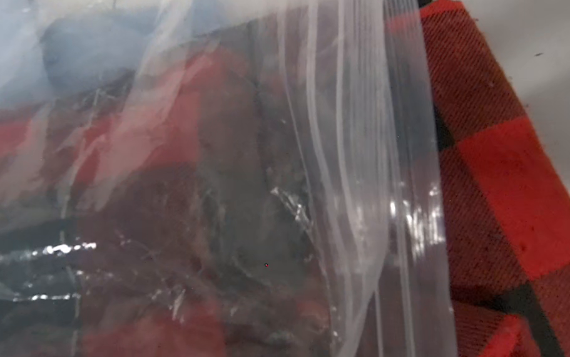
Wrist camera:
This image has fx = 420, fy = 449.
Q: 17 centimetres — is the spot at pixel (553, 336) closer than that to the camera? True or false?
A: true
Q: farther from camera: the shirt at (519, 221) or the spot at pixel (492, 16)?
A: the spot at pixel (492, 16)
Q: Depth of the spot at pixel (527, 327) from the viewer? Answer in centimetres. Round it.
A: 12 centimetres
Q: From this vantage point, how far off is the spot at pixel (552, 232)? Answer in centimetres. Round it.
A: 12 centimetres
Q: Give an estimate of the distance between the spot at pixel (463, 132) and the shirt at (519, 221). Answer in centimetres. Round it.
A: 3 centimetres
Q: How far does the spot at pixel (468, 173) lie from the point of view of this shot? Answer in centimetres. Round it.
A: 13 centimetres
